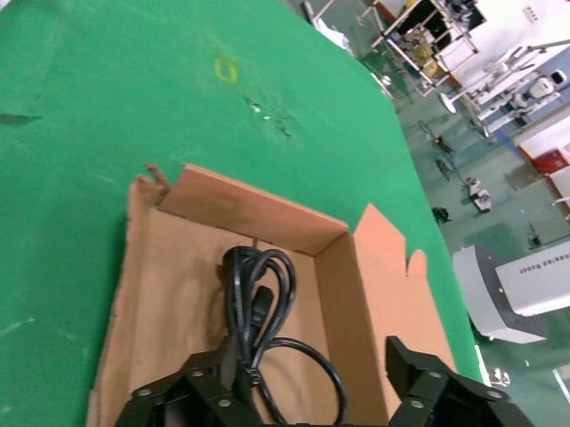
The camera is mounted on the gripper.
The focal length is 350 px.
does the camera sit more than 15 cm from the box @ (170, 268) yes
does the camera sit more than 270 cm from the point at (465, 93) yes
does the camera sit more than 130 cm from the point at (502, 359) yes
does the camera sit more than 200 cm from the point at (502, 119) yes
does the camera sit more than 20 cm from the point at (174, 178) yes
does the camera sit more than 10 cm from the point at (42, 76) yes
